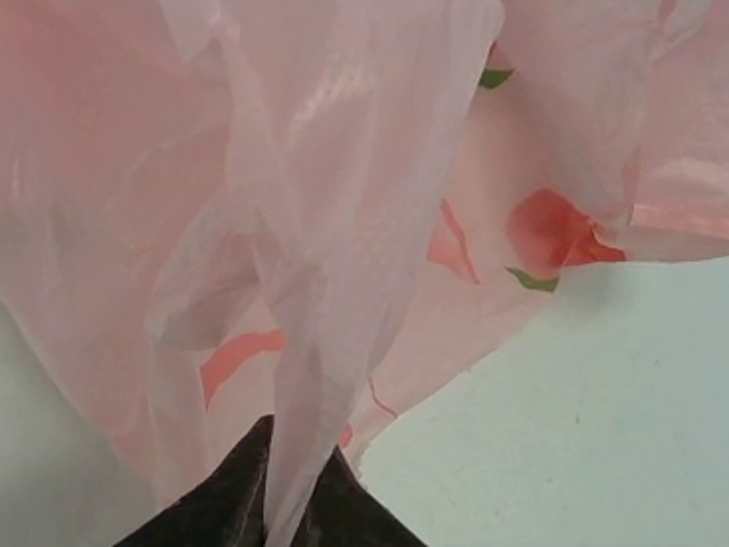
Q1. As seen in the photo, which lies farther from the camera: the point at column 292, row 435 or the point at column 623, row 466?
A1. the point at column 623, row 466

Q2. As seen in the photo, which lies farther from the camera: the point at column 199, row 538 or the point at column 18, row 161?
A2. the point at column 18, row 161

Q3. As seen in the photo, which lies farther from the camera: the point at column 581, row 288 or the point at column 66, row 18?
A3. the point at column 581, row 288

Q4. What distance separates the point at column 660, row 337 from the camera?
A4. 16.9 inches

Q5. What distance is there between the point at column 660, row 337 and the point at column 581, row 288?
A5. 2.5 inches

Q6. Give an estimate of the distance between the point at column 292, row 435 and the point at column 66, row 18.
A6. 7.0 inches

